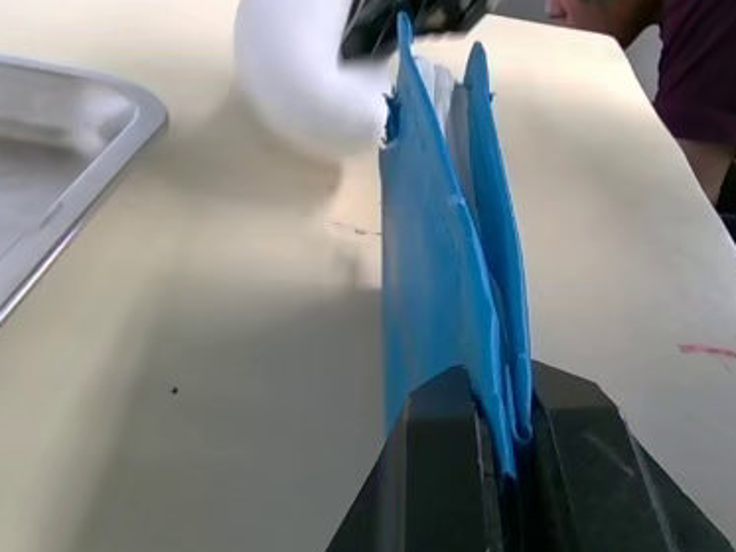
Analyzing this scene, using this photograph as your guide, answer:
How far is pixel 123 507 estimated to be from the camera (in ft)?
0.545

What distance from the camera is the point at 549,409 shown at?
0.249ft

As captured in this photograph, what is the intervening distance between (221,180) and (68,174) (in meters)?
0.056

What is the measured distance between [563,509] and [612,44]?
0.637 meters

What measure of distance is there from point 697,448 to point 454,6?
0.210 meters

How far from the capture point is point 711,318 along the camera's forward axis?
0.890 ft

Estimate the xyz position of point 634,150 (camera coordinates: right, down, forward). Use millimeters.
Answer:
(144, -67, 412)

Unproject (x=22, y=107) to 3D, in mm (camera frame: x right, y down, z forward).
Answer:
(-140, -69, 328)

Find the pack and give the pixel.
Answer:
(437,253)

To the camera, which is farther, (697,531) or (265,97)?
(265,97)

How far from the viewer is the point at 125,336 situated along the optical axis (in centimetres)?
21.8

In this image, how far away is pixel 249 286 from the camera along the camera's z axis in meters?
0.247

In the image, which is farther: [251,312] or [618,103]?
[618,103]

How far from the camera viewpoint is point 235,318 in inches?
9.09

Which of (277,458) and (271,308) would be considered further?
(271,308)

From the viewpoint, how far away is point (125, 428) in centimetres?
18.7

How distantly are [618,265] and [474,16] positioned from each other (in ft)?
0.420

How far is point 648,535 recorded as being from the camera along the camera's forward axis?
62mm
